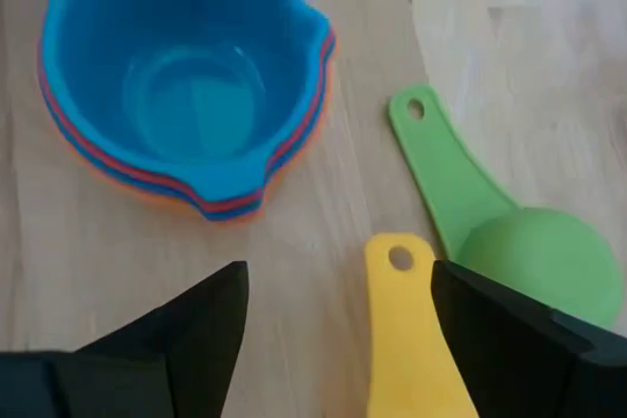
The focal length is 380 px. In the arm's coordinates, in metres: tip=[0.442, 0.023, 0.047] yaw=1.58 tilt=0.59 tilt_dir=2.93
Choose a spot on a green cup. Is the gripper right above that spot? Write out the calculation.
Green cup: pixel (533, 261)
Going straight down, the gripper lands at: (312, 281)
Offset right in the picture ≈ 0.080 m
Offset up in the picture ≈ 0.006 m
Picture right, in the arm's axes = (cos(yaw), sin(yaw)) = (cos(1.58), sin(1.58)) = (-0.009, 1.000)
Picture up, in the arm's axes = (-sin(yaw), cos(yaw)) = (-1.000, -0.009)
Move = offset right × picture right + offset up × picture up = 0.080 × (-0.009, 1.000) + 0.006 × (-1.000, -0.009) = (-0.007, 0.080) m
Target = tip + move = (0.442, 0.023) + (-0.007, 0.080) = (0.435, 0.103) m
Length of the move = √((-0.007)² + 0.080²) = 0.080 m
Lined up (within 0.02 m)? 0.080 ≥ 0.02, so no
